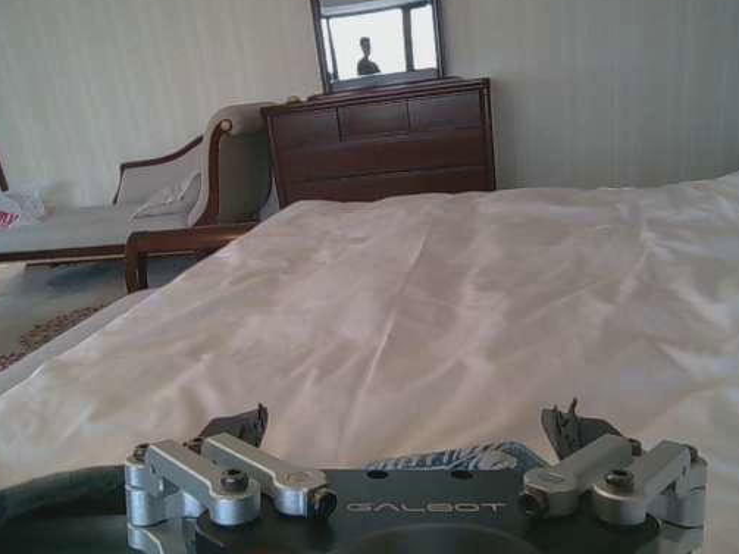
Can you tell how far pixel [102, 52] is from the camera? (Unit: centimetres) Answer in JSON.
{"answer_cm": 351.9}
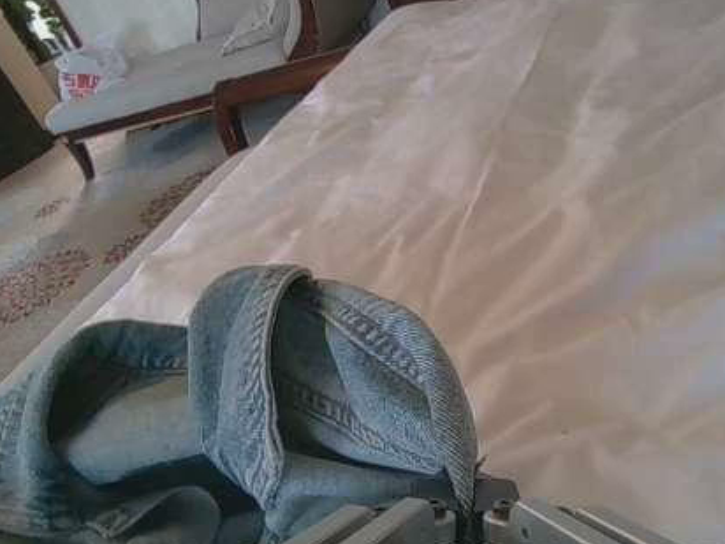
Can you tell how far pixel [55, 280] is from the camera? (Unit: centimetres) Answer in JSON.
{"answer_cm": 283.9}
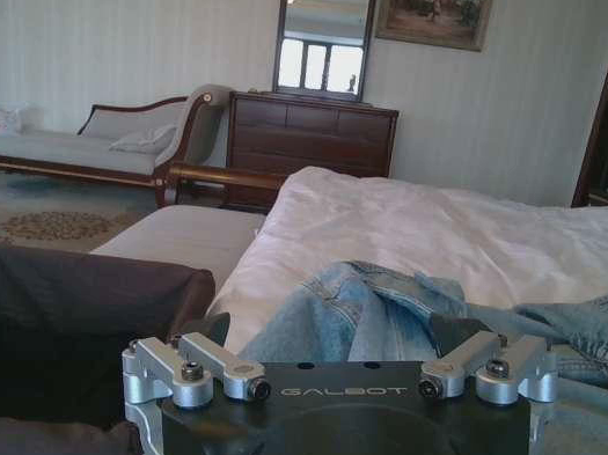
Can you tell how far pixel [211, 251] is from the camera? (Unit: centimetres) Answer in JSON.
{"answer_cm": 127.8}
